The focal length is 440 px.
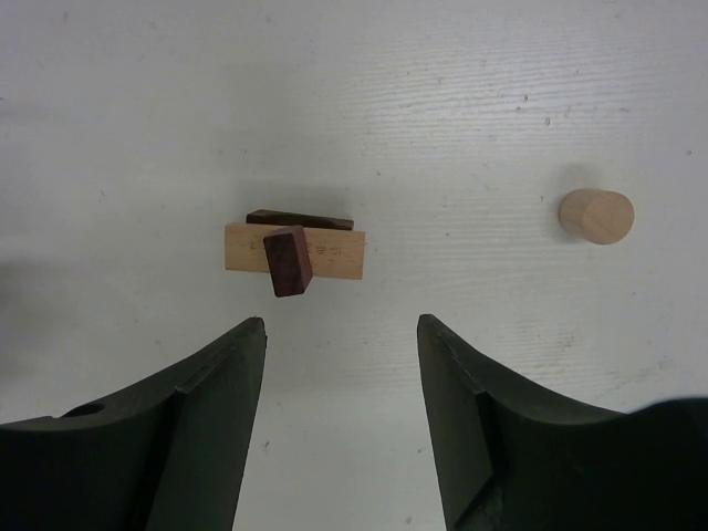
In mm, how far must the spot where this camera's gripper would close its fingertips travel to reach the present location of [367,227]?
132

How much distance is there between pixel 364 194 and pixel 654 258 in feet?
0.605

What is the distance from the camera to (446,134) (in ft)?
0.845

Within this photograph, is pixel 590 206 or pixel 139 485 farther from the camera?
pixel 590 206

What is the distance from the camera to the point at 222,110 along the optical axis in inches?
10.19

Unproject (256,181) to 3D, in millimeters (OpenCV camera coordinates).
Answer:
(-61, -53, 268)

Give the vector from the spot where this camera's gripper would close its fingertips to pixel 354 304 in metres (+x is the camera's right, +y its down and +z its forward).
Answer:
(0.004, 0.004, 0.135)

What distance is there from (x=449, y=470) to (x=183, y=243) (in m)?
0.232

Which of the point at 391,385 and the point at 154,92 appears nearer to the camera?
the point at 154,92

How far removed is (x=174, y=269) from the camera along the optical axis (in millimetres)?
283

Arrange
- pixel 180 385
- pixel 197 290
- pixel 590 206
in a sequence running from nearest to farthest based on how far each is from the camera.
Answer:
1. pixel 180 385
2. pixel 590 206
3. pixel 197 290

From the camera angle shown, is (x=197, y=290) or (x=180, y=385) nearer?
(x=180, y=385)

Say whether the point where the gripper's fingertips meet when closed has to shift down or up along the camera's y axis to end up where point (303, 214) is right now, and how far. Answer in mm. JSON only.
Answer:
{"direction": "up", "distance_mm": 53}

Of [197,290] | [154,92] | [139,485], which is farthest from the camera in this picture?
[197,290]

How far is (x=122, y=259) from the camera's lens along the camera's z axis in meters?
0.283

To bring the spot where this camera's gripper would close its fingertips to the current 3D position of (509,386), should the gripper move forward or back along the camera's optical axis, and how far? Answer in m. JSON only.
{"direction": "back", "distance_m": 0.065}

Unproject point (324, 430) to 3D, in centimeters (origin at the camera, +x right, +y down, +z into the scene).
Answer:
(-2.2, 11.4, 30.7)

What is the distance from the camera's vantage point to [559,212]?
265 mm

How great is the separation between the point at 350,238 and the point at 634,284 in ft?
0.609

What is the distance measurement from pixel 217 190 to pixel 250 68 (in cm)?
7.5

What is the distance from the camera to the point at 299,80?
0.253 metres

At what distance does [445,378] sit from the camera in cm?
10.1

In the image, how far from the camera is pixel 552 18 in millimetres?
241

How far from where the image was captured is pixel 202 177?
0.269 m

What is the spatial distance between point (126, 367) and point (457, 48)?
0.296 meters

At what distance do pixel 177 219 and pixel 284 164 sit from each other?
7.7 centimetres

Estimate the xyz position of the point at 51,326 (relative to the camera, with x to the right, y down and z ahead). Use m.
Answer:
(-0.209, 0.040, 0.296)
